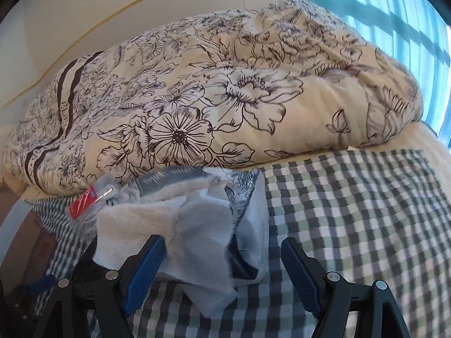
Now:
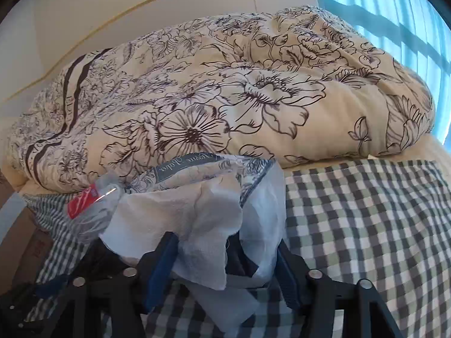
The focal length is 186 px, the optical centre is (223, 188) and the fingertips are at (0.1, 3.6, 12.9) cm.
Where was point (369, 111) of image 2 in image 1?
[347, 104]
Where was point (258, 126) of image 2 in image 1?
[238, 125]
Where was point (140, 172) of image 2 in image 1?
[134, 172]
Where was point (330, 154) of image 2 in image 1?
[309, 147]
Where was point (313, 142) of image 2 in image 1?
[292, 136]
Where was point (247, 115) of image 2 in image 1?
[228, 114]
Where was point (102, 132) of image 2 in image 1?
[97, 137]
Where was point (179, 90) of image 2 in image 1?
[167, 92]
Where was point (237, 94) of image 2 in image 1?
[219, 95]
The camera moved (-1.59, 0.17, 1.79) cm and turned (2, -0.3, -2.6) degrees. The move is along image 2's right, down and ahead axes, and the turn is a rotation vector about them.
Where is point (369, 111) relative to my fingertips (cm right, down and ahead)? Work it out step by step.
In image 1: (347, 104)
Lens distortion: too large to triangulate
Depth ~ 14.5 cm
Right of the camera ~ 16.4 cm
Down from the camera ~ -8.6 cm
From the fingertips = (right, down, depth) - fingertips = (16.4, -8.6, 14.5) - (0.1, 3.6, 12.9) = (16.3, -12.2, 1.6) cm
Is that point where the fingertips would close? no
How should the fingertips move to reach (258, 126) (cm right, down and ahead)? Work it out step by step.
In image 1: (238, 125)
Lens distortion: small
Without the rotation = (238, 125) rotated by (-2, 0.3, 2.6) degrees = (241, 133)
Parallax in x = 241 - 258 = -17 px
Pixels from centre = 241 - 223 = 18 px
Depth = (focal length * move right - pixels from centre * move ahead) / parallax = (186 * (-1.59) - 18 * 1.79) / (-17) = (-295.74 - 32.22) / (-17) = -327.96 / (-17) = 19.3 cm
Right of the camera ~ 3.8 cm
Down from the camera ~ -6.8 cm
From the fingertips = (right, down, depth) - fingertips = (3.8, -6.8, 19.3) - (0.1, 3.6, 12.9) = (3.7, -10.4, 6.4) cm
Is that point where the fingertips would close? no
